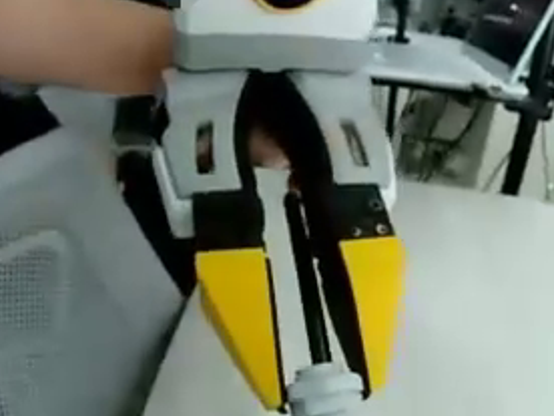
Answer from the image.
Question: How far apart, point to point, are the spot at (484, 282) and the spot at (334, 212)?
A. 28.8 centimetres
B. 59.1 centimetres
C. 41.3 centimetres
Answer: A. 28.8 centimetres

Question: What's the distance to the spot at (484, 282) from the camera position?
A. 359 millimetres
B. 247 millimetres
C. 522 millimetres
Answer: A. 359 millimetres

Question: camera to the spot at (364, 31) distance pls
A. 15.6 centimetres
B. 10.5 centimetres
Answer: A. 15.6 centimetres

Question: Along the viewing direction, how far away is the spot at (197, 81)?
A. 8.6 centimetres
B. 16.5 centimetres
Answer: B. 16.5 centimetres

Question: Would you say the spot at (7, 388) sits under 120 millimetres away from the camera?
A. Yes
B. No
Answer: B. No

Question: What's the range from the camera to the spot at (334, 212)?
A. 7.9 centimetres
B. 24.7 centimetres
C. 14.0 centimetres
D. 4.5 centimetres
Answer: C. 14.0 centimetres

